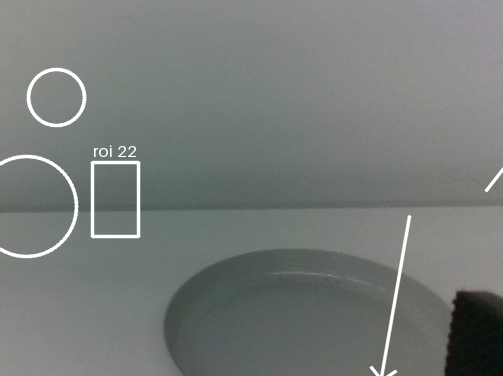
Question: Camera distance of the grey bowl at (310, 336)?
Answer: Roughly 45.1 cm

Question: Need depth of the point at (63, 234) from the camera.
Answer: Roughly 56.1 cm

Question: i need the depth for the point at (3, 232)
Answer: Roughly 55.9 cm

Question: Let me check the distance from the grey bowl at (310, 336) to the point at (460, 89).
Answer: Roughly 32.7 cm

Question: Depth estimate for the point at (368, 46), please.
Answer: Roughly 62.9 cm

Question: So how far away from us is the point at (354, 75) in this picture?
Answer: Roughly 63.9 cm

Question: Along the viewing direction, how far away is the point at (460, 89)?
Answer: Roughly 65.8 cm

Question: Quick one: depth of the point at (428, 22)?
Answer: Roughly 62.7 cm

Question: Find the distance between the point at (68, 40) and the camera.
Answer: Roughly 58.7 cm

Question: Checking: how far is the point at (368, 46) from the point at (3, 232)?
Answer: Roughly 37.9 cm

